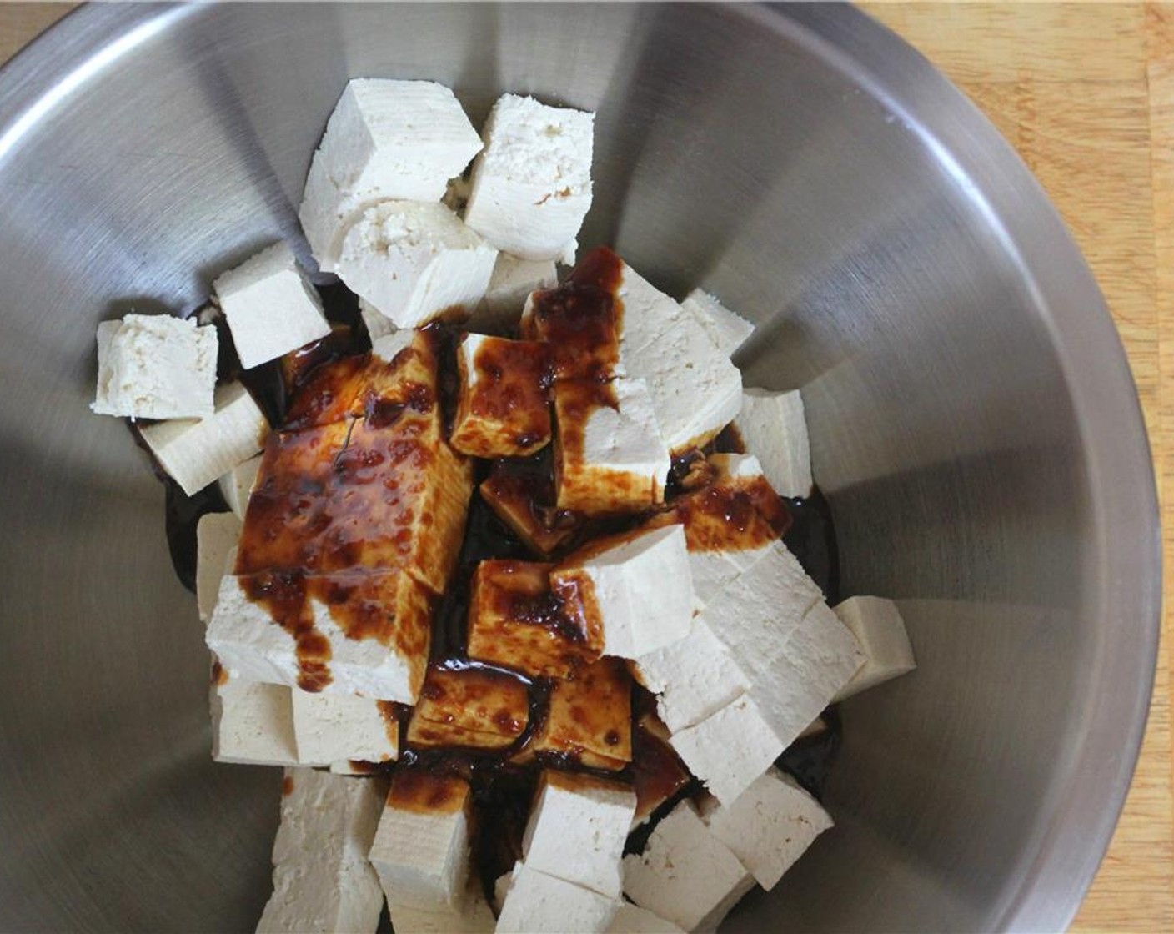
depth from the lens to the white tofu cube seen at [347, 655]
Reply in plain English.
In camera coordinates, the white tofu cube seen at [347, 655] has a depth of 30.1cm.
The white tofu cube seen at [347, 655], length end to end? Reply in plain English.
In real life, the white tofu cube seen at [347, 655] is about 4.0cm long.
